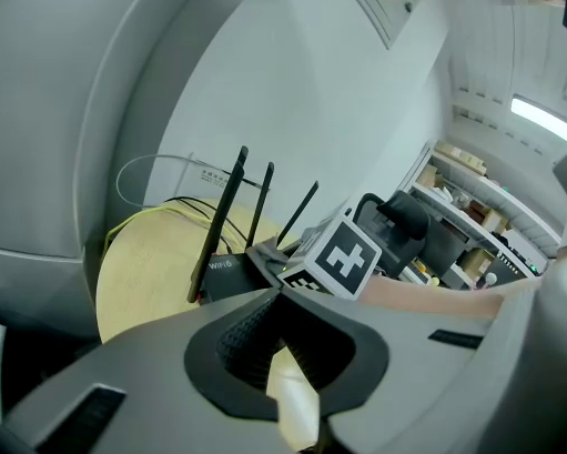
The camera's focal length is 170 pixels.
how far away is the router from the camera in this shot
Give it in centimeters. Just the number. If something is missing from the image, reply 'null'.
=> 26.2
How far away from the viewer does the point at (322, 217) sit? Give it in centimeters. Just the number.
=> 93.2
Which sits further from the lens, the point at (427, 207) or the point at (322, 240)?
=> point at (427, 207)
